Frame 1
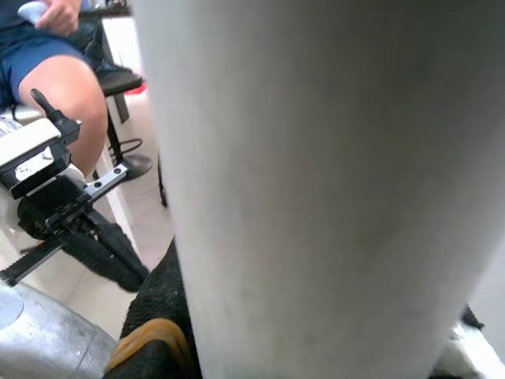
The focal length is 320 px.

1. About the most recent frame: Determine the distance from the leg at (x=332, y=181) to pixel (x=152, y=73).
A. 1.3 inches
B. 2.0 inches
A
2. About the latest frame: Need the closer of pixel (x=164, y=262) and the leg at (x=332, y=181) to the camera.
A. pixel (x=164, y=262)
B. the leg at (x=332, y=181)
B
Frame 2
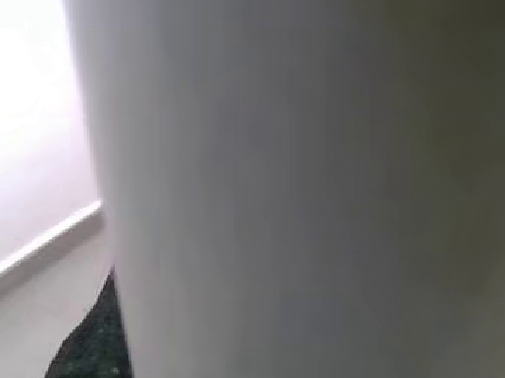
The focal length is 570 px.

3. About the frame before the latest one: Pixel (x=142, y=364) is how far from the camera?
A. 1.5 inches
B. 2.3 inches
B
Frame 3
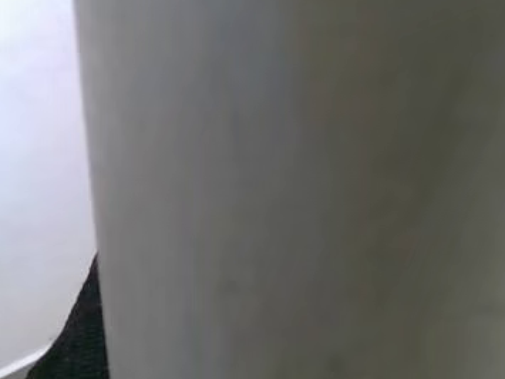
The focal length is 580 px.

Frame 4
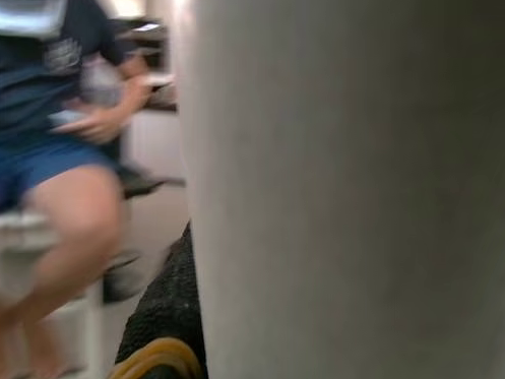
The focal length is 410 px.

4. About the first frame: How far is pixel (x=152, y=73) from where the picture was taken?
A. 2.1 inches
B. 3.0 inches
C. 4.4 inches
A
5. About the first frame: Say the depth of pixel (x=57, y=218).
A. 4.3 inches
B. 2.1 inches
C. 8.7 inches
C
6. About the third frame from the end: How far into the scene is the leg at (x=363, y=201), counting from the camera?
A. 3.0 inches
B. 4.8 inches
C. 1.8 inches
C
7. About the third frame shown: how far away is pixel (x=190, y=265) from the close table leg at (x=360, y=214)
0.6 inches
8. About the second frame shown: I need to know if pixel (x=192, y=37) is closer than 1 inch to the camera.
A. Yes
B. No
B
